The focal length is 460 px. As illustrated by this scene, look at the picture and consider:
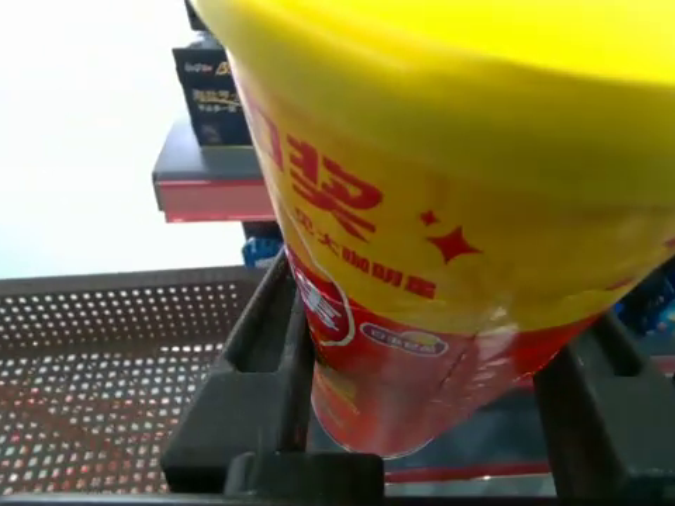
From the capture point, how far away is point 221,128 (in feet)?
1.427

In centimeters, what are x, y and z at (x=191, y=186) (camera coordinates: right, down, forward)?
(-12.7, -5.9, 42.1)

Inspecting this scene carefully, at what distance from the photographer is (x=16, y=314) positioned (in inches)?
16.59

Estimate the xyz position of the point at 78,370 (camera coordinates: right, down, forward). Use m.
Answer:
(-0.231, 0.105, 0.432)

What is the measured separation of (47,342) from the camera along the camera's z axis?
438 millimetres

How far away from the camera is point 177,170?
1.394ft

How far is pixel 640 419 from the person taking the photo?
2.61 inches

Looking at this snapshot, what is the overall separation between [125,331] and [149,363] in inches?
1.44

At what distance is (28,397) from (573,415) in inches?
18.38

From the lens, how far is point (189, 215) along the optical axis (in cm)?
43.7

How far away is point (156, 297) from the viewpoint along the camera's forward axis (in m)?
0.423

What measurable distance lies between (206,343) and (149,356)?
50mm

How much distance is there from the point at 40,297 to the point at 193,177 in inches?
6.47

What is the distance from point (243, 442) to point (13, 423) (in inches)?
17.12

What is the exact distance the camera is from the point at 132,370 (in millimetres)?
435

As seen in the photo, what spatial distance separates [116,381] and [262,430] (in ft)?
1.349

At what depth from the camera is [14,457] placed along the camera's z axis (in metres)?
0.386

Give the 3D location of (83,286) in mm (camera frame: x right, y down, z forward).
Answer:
(-217, 29, 417)
